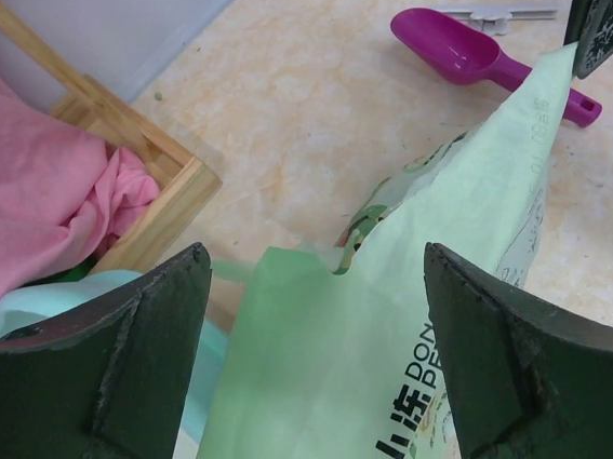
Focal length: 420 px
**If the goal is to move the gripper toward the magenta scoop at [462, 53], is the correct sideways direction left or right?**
right

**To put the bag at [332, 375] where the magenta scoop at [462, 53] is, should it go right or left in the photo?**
right

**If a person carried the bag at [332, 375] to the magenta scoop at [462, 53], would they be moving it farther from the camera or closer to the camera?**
farther

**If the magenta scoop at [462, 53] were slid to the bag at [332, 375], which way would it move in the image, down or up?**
down

